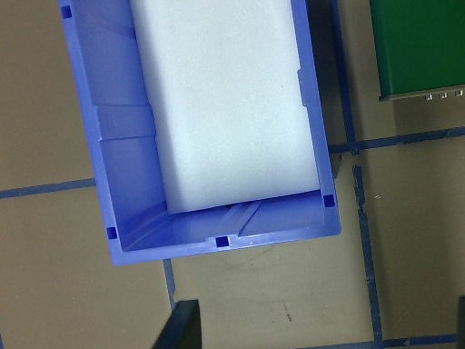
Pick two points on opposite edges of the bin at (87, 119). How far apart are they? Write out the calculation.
Real size ~ 20.1 cm
Edge pixels: (80, 106), (315, 71)
Apparent size = sqrt((315 - 80)**2 + (106 - 71)**2) = 238 px
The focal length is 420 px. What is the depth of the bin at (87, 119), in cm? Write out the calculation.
Depth = focal length * real size / apparent size = 420 * 20.1 / 238 = 35.5 cm
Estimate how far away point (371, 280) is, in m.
0.49
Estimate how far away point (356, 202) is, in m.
0.48
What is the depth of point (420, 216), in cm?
47.6
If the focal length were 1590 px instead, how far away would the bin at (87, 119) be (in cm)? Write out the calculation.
Depth = focal length * real size / apparent size = 1590 * 20.1 / 238 = 134.3 cm
